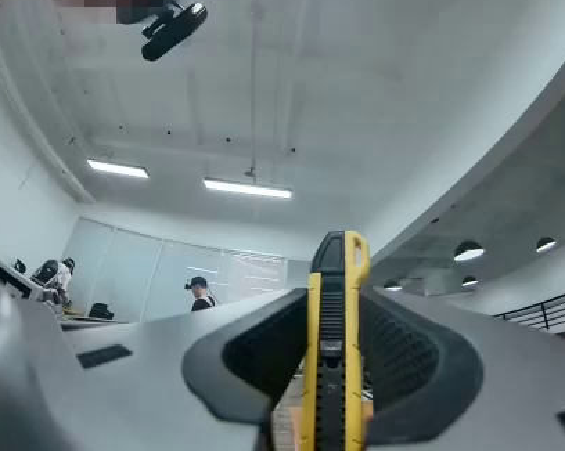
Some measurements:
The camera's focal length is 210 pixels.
### Work out how far point [297, 40] is from the camera's viewpoint. Give it in feet. Leave out the unit.
6.1

### Work out how far point [456, 126] is from the camera's viewpoint. Give it in feet. Leave out the unit.
3.9

### Work out how far point [428, 168] is from the camera's viewpoint. Give it in feet. Leave out the unit.
5.2

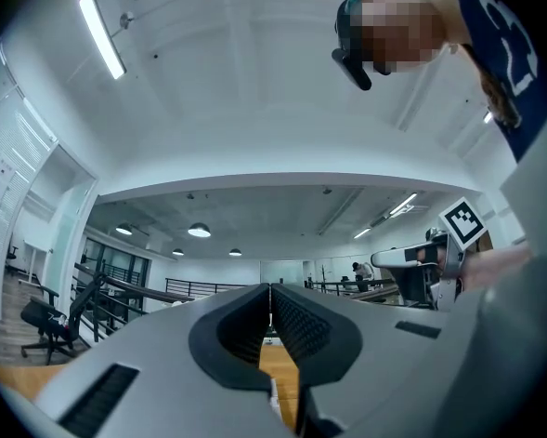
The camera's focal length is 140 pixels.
### Work out how far point [202, 174] is from the camera's viewpoint. Give it in feet. Leave out the unit.
4.7

### Work out how far point [361, 212] is from the camera's viewpoint. Give it in feet. Leave out the unit.
17.7

### Work out how far point [291, 224] is from the camera's viewpoint. Give it in feet. Leave out the unit.
20.6

